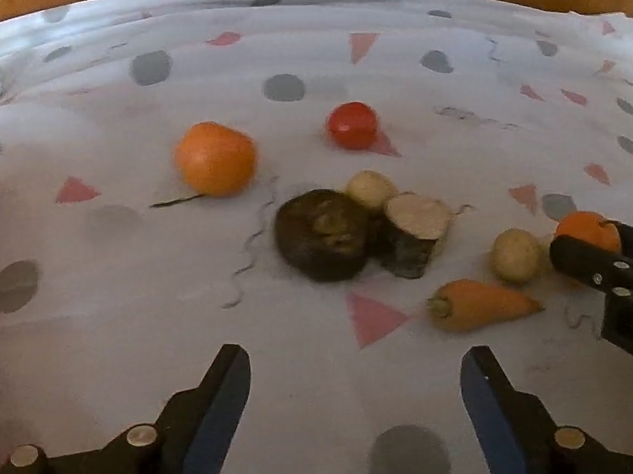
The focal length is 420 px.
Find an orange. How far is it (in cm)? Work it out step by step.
Position in the image: (213, 159)
Endpoints: (202, 193), (226, 127)
Span in the image = sqrt((226 - 202)^2 + (193 - 127)^2) = 70 px
Actual span: about 3.4 cm
Depth = focal length * actual span / span in the image = 420 * 3.4 / 70 = 20.4 cm
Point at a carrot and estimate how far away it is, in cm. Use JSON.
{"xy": [466, 305], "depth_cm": 16.8}
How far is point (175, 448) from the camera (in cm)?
6.9
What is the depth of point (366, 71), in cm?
31.4
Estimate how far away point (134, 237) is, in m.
0.18
